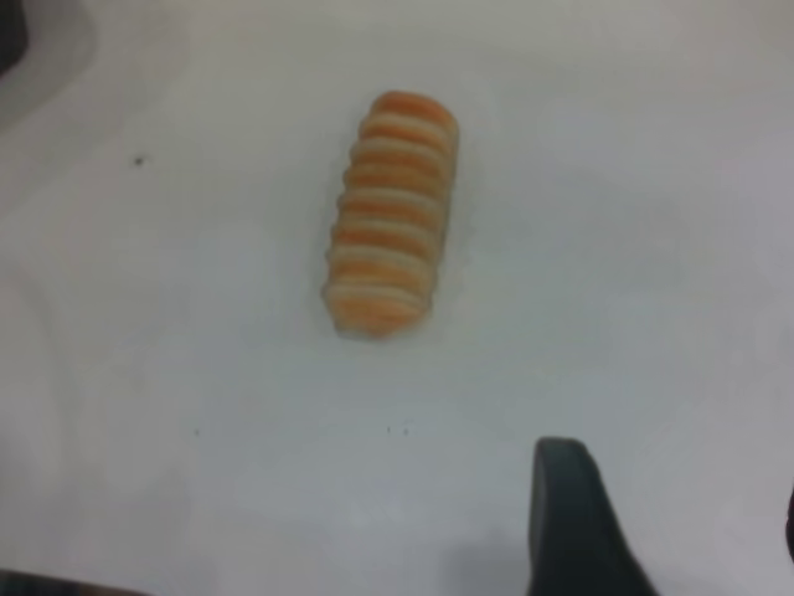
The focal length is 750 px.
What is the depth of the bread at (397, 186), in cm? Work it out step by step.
Physical size ≈ 14.1 cm
Endpoints: (368, 334), (416, 94)
Apparent size = √((416 − 368)² + (334 − 94)²) = 245 px
Depth = focal length × physical size / apparent size = 750 × 14.1 / 245 = 43.2 cm
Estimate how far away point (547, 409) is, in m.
0.42
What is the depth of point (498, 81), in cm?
48.4
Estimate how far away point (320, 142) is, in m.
0.47
